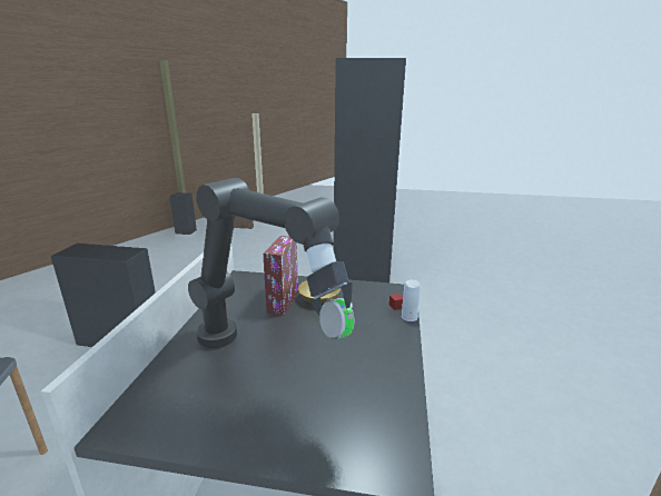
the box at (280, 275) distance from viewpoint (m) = 1.3
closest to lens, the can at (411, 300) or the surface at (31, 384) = can at (411, 300)
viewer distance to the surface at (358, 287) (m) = 1.5
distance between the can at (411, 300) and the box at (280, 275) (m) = 0.4
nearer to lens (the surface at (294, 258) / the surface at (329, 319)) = surface at (329, 319)
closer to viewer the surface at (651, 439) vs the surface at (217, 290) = surface at (217, 290)
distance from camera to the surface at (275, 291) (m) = 1.3
